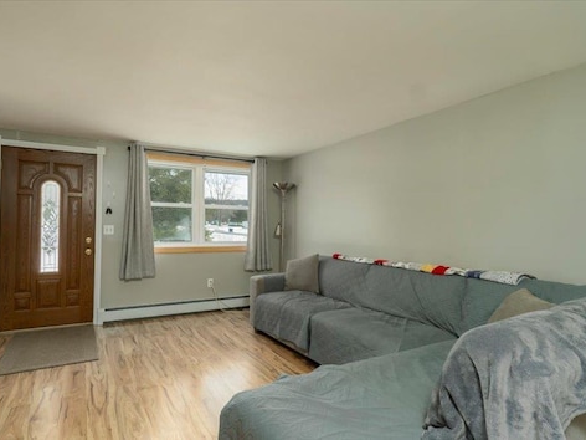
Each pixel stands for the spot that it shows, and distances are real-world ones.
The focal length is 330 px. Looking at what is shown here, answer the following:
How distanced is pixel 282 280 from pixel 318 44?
2686 millimetres

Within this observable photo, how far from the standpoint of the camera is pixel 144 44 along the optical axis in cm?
183

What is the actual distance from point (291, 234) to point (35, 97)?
134 inches

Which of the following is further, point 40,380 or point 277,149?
point 277,149

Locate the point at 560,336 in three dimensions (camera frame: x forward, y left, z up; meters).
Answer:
(1.15, -0.87, -0.38)

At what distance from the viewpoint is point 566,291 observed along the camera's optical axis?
207cm

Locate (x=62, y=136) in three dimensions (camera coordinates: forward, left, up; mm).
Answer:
(3640, 2662, 967)

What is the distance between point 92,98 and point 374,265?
2907mm

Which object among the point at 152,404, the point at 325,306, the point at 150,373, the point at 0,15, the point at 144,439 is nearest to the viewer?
the point at 0,15

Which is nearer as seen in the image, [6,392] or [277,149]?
[6,392]

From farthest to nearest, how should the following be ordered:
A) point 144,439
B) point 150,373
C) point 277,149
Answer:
point 277,149 → point 150,373 → point 144,439

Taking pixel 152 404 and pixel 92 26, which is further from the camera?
pixel 152 404

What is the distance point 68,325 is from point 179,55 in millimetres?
3413

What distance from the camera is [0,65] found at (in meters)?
2.02

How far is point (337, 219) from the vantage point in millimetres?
4127

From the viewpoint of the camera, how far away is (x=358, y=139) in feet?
12.6

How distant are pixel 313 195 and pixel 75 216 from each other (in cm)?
296

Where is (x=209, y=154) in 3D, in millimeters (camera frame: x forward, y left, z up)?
(4521, 1177, 906)

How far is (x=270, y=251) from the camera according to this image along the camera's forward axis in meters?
4.99

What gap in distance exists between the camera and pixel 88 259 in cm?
378

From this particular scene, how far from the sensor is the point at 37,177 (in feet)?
11.5

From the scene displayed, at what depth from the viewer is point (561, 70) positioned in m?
2.28

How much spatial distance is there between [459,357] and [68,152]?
4256 millimetres
